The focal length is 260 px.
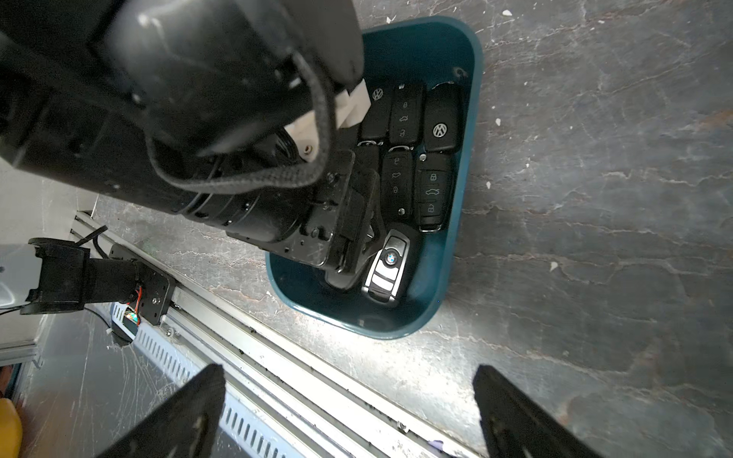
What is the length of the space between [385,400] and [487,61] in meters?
0.32

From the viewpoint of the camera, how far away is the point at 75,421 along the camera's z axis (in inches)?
17.85

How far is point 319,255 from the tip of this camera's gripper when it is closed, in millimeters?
66

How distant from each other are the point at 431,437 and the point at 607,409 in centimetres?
12.9

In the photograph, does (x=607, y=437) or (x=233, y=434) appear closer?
(x=607, y=437)

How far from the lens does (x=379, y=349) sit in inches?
9.93

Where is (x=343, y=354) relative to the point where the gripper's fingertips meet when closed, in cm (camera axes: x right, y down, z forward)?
(-1.0, 7.1, 17.1)

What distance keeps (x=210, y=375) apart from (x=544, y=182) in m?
0.26

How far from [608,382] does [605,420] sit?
0.02 m

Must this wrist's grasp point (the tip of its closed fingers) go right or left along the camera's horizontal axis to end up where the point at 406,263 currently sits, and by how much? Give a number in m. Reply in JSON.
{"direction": "right", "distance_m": 0.048}

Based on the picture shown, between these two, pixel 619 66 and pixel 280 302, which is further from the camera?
pixel 280 302

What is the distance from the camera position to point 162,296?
1.278 ft

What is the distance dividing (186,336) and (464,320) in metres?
0.37

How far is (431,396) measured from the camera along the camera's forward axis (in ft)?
0.74

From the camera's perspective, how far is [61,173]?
0.258 feet

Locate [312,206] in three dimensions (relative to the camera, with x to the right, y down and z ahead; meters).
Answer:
(-0.025, -0.013, 0.157)

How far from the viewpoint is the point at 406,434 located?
0.760ft

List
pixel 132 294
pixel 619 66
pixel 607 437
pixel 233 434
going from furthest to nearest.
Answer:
pixel 132 294 > pixel 233 434 > pixel 619 66 > pixel 607 437

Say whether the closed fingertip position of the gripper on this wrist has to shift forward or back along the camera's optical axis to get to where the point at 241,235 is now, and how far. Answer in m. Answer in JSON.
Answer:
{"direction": "forward", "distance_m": 0.052}

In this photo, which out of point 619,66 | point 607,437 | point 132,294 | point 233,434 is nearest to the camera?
point 607,437

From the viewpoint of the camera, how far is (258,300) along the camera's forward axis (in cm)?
32.3

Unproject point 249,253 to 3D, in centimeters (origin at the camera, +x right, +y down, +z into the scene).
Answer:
(-13.7, 3.0, 34.1)

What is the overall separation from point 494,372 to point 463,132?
0.665 ft

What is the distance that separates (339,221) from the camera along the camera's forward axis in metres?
0.15

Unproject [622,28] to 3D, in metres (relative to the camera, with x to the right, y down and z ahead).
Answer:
(0.221, -0.153, 0.210)

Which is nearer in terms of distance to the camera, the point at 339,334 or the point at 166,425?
the point at 166,425

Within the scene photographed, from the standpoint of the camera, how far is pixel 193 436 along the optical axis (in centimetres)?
7.8
